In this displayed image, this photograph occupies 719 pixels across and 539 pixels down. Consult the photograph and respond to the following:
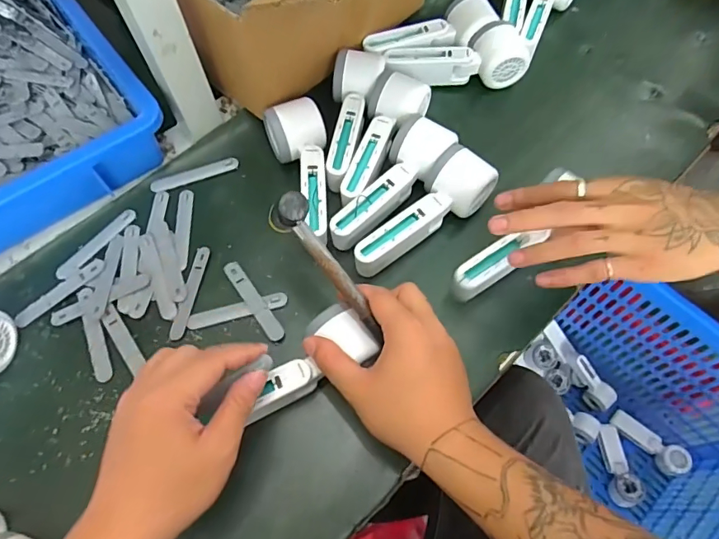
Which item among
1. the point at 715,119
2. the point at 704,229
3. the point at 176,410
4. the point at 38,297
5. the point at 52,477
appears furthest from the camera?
the point at 715,119

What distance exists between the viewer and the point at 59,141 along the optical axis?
521 mm

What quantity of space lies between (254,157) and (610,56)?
1.525ft

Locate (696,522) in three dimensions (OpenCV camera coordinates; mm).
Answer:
(605, 456, 863)

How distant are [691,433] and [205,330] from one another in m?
1.057

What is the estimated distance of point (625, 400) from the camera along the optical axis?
1100 mm

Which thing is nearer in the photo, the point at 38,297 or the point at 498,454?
the point at 498,454

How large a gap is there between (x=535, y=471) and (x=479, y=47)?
46.9cm

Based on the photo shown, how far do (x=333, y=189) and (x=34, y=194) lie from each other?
287 mm

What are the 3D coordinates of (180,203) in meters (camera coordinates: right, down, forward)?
(-0.193, -0.071, 0.517)

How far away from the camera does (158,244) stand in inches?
19.45

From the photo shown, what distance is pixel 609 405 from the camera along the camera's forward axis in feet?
3.584

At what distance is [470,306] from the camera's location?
1.538 feet

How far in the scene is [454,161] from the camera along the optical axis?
0.477m

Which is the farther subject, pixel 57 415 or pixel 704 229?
pixel 57 415

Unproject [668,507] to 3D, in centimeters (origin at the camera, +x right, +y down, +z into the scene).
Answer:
(62.8, 48.4, 97.7)

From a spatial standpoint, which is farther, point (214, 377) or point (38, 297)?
point (38, 297)

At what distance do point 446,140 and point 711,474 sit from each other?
923mm

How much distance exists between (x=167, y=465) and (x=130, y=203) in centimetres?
31.7

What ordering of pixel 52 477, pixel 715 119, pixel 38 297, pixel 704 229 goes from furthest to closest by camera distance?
pixel 715 119, pixel 38 297, pixel 52 477, pixel 704 229

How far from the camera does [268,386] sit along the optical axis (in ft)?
1.288

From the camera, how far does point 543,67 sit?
0.605 m

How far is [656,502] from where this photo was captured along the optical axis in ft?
3.351
